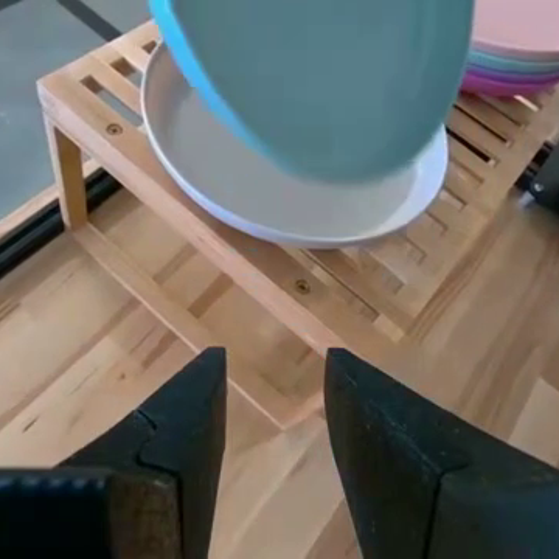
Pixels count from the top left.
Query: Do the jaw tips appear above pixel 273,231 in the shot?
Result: No
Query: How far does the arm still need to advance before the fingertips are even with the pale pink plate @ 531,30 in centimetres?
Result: 28.2 cm
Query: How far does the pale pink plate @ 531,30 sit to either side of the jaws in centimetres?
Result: Right by 19.0 cm
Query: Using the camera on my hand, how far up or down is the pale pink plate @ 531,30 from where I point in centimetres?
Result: Up by 10.2 cm
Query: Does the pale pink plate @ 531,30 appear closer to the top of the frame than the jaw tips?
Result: Yes
